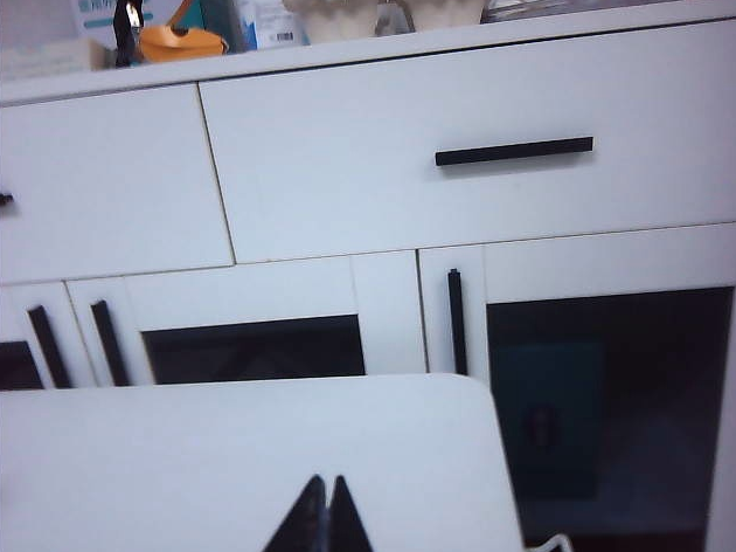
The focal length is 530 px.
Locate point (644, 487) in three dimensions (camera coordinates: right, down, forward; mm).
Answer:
(361, 276, 694)

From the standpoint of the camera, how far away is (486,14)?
550 mm

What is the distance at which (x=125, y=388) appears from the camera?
59.4 cm

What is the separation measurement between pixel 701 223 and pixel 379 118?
341 mm

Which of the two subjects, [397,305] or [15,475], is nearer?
[15,475]

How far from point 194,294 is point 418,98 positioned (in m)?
0.324

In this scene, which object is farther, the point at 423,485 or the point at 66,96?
the point at 66,96

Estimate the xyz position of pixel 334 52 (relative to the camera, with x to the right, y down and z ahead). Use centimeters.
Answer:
(-3.2, -21.3, 50.7)

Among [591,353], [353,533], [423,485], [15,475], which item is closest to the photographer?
[353,533]

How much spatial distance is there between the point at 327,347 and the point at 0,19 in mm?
1081

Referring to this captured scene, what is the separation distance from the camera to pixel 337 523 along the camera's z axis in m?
0.083

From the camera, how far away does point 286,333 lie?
0.614 m

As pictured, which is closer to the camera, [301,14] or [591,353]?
[301,14]

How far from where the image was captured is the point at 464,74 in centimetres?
50.2

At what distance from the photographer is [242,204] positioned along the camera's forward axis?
562 millimetres

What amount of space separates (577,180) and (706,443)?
38.6cm

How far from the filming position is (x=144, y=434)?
0.507 meters

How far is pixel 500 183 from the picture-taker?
21.01 inches

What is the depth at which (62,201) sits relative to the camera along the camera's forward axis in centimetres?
57.7

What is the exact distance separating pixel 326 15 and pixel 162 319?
37.5 centimetres

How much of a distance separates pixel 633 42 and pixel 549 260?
215 millimetres

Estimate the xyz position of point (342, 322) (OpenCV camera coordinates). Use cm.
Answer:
(-2.8, 5.2, 60.2)

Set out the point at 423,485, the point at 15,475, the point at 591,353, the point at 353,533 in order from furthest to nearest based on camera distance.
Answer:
the point at 591,353, the point at 15,475, the point at 423,485, the point at 353,533
